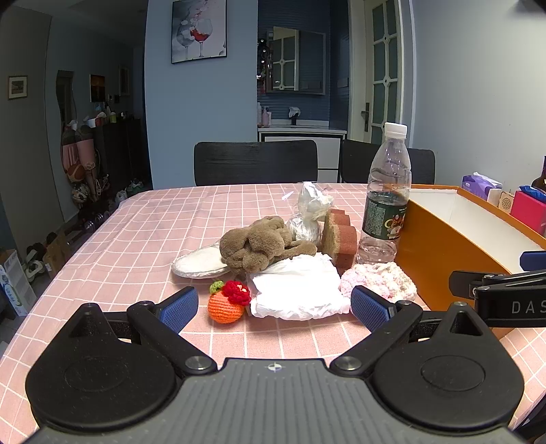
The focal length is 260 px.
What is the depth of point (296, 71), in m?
2.364
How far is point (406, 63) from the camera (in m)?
1.044
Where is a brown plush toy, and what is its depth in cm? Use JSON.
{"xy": [251, 248], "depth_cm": 28.1}
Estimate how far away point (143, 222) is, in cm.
51.5
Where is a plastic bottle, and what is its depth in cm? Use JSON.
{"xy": [389, 181], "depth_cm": 30.4}
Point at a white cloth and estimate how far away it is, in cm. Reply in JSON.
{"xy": [300, 287], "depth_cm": 27.5}
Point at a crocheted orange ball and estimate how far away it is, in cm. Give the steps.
Location: (224, 312)
Edge pixels: (208, 299), (237, 319)
Apparent size = √((237 - 208)² + (319 - 299)²) = 35 px
Physical size ≈ 3.8 cm
Distance from the camera = focal length × physical size / apparent size = 260 × 3.8 / 35 = 28.2 cm
